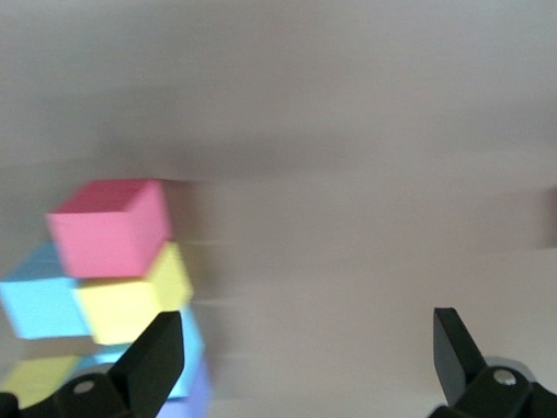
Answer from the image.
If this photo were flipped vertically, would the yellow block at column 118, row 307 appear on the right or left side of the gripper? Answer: left
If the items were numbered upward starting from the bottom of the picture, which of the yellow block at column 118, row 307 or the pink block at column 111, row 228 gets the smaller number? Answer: the yellow block
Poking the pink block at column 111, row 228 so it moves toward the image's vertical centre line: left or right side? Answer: left
